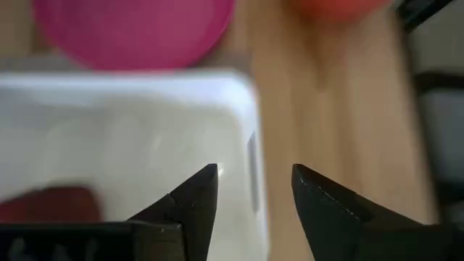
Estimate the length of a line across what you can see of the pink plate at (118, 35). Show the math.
Physical size ≈ 16.8 cm
Edge pixels: (44, 34), (220, 34)
Apparent size = 220 − 44 = 176 px
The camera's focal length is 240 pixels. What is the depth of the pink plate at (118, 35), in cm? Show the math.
Distance = focal length × physical size / apparent size = 240 × 16.8 / 176 = 22.9 cm
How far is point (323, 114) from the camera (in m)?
0.242
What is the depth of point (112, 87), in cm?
22.9
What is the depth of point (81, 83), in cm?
22.7
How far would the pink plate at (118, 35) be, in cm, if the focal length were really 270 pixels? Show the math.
Distance = focal length × physical size / apparent size = 270 × 16.8 / 176 = 25.8 cm
